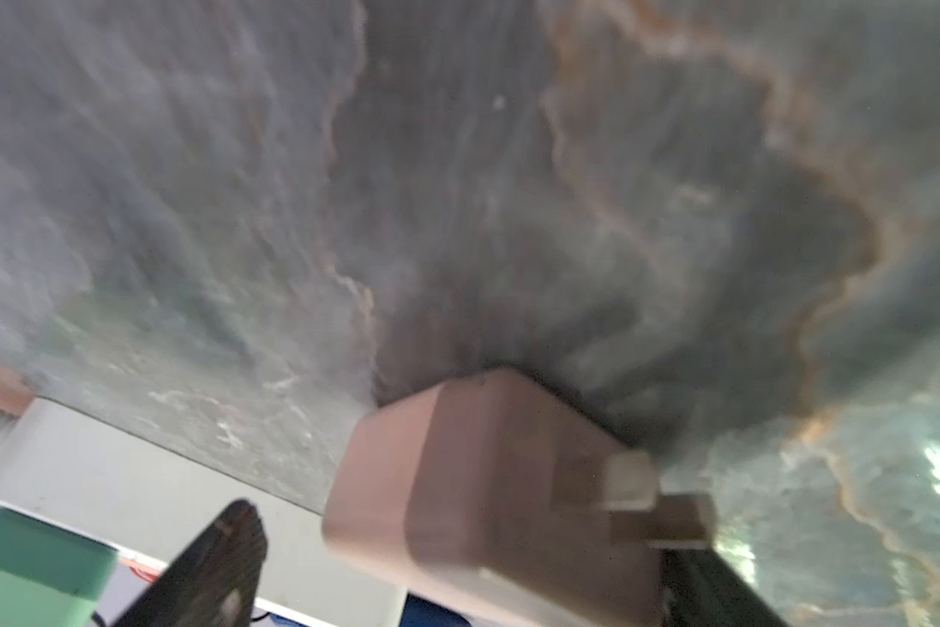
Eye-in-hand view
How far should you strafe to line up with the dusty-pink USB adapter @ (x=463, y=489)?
My estimate is 0.2 cm right.
